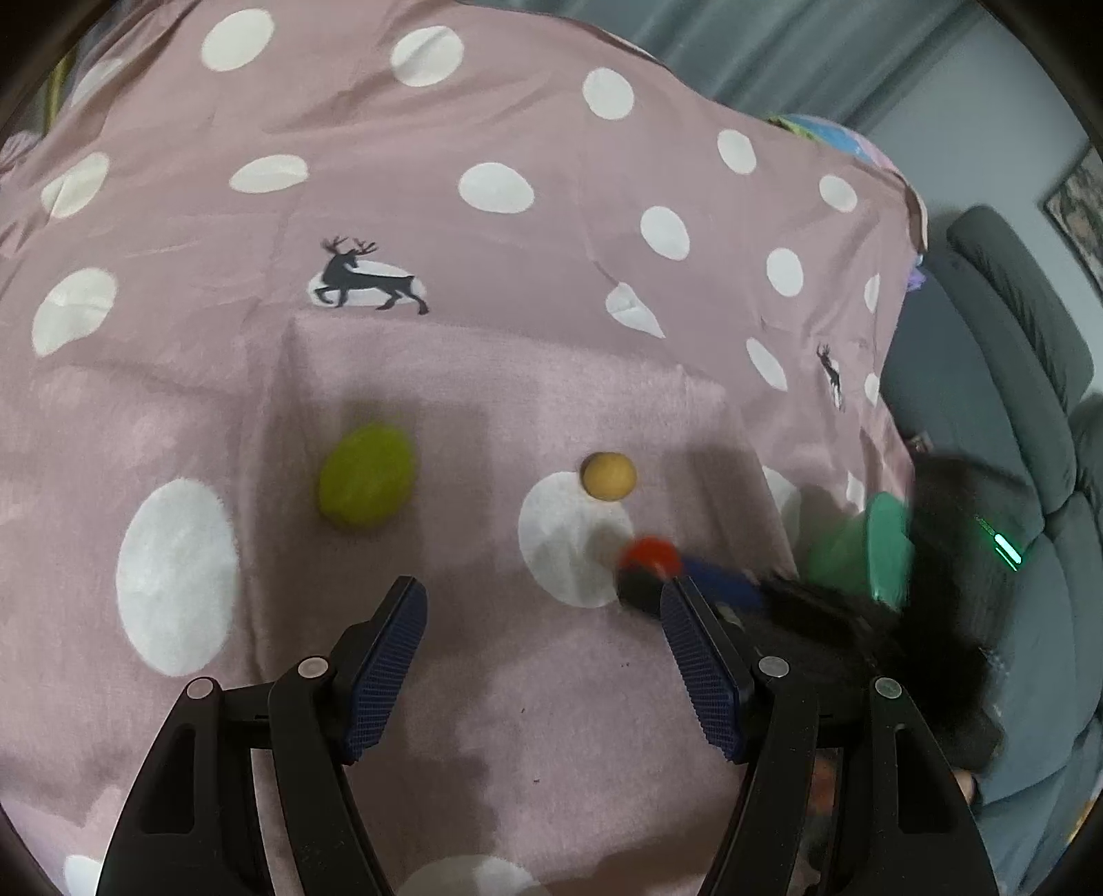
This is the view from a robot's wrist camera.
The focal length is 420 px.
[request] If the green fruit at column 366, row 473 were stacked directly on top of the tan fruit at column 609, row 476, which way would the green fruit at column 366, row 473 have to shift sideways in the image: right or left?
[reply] right
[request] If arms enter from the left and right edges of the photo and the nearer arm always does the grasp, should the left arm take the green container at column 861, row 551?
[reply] no
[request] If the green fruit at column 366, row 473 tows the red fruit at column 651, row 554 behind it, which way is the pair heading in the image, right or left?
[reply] left
